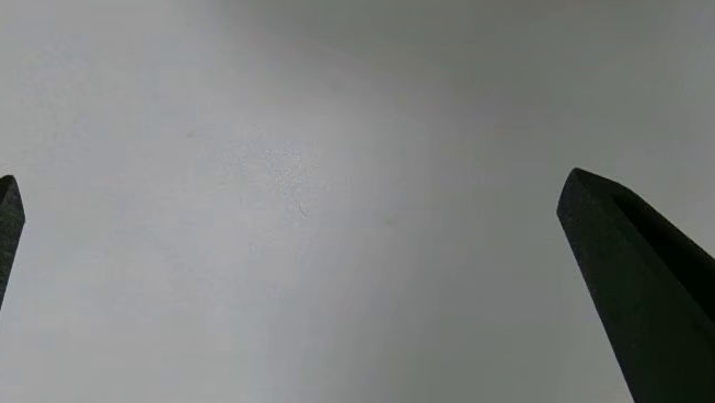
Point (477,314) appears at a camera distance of 0.25 m.
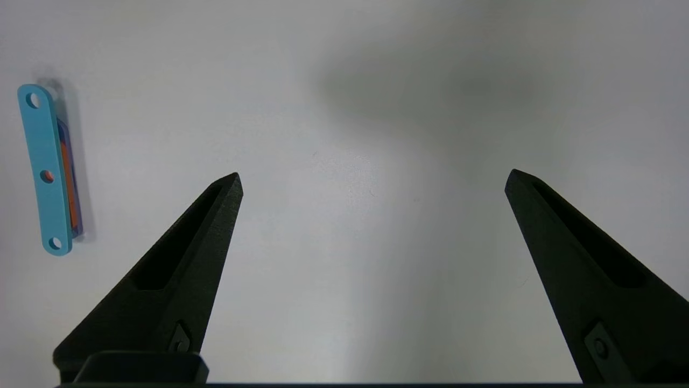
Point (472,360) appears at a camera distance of 0.26 m.
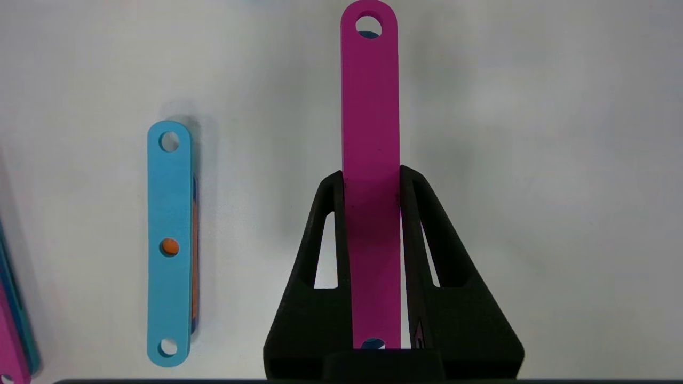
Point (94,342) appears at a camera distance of 0.18 m.
